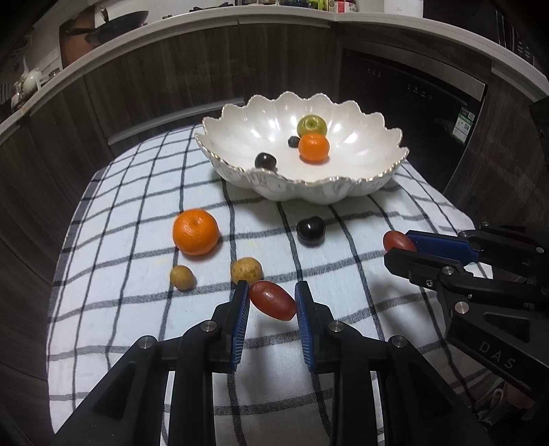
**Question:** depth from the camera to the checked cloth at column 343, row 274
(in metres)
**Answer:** About 0.19 m.

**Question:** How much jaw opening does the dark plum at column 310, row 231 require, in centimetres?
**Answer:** About 3 cm.

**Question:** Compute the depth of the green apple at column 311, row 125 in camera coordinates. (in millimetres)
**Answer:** About 286 mm.

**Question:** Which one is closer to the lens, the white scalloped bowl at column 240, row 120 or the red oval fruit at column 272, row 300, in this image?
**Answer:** The red oval fruit.

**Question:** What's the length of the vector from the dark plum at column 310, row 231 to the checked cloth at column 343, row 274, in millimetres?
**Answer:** About 52 mm.

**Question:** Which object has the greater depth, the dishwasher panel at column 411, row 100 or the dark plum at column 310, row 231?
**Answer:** The dishwasher panel.

